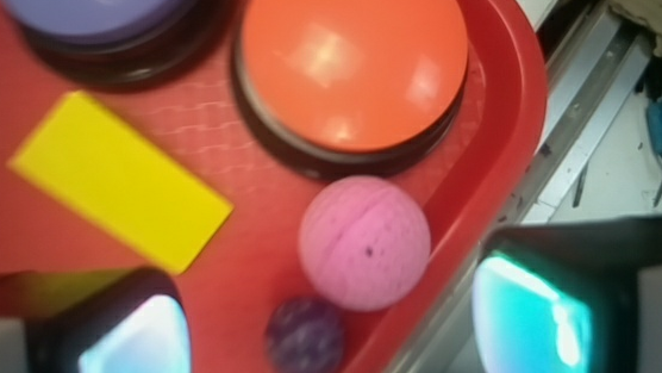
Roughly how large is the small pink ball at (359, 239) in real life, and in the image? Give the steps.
Actual size ≈ 3.9 cm
Edges: (316, 196), (410, 290)
Size in pixels = √((410 − 316)² + (290 − 196)²) = 133 px
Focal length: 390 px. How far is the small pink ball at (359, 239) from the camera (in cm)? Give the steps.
Distance from the camera = focal length × actual size / size in pixels = 390 × 3.9 / 133 = 11.4 cm
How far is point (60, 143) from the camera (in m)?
0.117
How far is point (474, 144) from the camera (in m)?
0.152
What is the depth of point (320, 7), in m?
0.118
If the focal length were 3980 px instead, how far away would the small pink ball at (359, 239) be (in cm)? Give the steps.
Distance from the camera = focal length × actual size / size in pixels = 3980 × 3.9 / 133 = 116.7 cm
